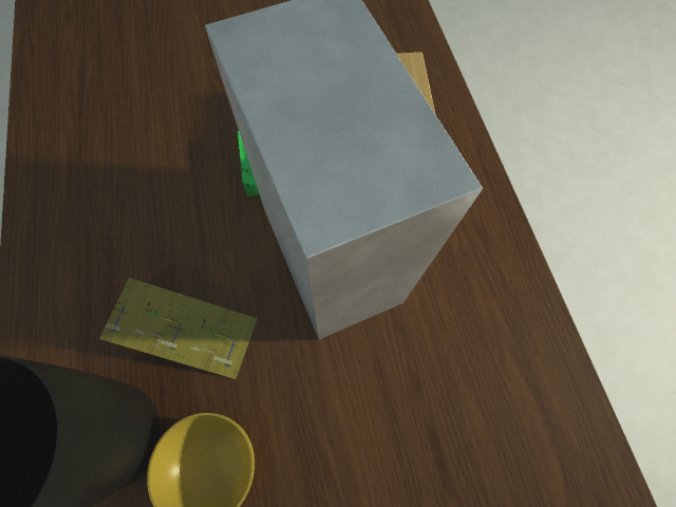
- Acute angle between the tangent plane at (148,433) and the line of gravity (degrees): 4
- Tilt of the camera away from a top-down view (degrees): 21
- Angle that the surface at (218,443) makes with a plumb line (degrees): 90
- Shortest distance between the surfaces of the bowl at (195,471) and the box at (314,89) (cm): 11.1
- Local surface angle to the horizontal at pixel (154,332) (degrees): 13
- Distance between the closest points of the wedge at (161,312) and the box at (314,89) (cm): 5.4
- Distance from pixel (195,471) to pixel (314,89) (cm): 36.2
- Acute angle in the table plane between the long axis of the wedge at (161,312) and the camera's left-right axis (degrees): 15
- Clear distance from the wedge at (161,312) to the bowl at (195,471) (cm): 4.2
